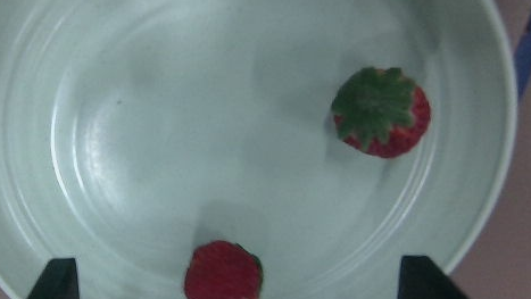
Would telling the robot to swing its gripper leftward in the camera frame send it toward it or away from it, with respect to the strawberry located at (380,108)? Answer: away from it
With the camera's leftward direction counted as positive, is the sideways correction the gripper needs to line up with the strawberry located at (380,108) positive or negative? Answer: negative
